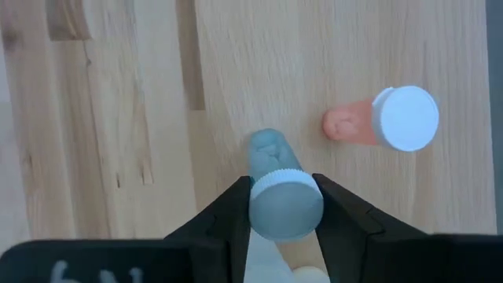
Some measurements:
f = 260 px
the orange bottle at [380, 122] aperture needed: 23 mm
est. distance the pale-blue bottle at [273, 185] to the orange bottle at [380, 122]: 51 mm
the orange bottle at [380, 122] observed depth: 99 mm
